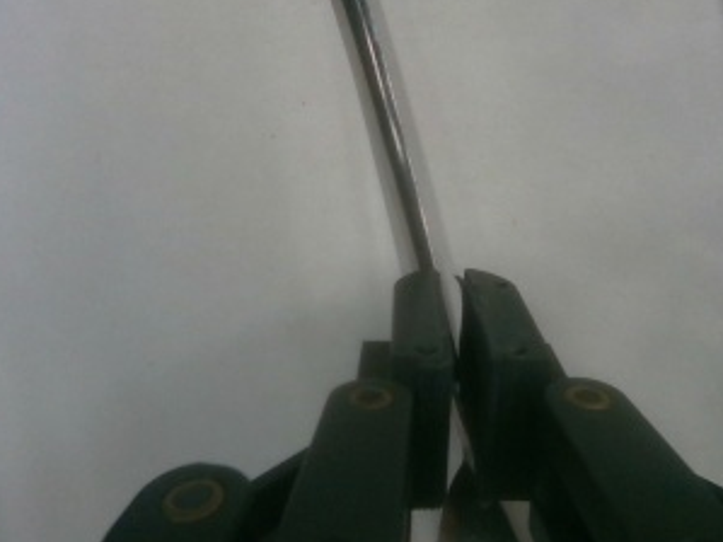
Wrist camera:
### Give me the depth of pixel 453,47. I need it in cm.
12.2 centimetres

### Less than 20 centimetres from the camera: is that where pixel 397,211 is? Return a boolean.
true

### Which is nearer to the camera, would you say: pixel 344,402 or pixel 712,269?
pixel 344,402

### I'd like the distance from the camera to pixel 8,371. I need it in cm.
11.9 centimetres

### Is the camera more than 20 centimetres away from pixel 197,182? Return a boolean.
false

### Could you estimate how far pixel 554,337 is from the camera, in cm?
11.9 centimetres

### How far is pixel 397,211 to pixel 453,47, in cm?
4.1 centimetres

